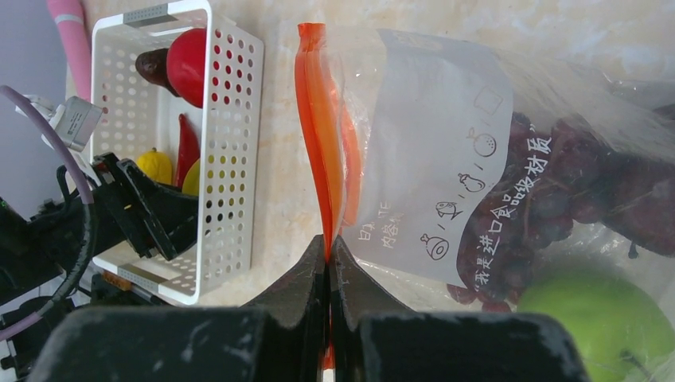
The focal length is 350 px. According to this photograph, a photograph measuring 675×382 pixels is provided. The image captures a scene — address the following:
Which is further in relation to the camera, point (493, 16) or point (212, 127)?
point (212, 127)

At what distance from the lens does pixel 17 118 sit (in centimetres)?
60.4

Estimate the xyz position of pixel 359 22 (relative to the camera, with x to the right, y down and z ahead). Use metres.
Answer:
(0.021, -0.164, 0.329)

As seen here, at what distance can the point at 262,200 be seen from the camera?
1.302 feet

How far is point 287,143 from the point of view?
0.376 m

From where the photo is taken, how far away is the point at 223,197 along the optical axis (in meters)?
0.352

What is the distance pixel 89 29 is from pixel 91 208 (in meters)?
0.439

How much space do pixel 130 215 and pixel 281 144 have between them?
0.532 feet

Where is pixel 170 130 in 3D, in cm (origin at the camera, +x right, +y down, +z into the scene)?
(-22.8, -8.7, 46.8)

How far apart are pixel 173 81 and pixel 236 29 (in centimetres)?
8.9

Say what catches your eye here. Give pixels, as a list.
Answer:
- green fruit [593, 318]
- clear bag [430, 143]

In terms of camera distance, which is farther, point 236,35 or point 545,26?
point 236,35

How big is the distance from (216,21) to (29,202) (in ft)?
1.992

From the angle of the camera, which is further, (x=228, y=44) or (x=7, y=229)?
(x=228, y=44)

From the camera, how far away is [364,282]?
9.3cm

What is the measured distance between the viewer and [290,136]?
37.4cm

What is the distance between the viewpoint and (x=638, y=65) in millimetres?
230

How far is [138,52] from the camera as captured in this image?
44.7cm
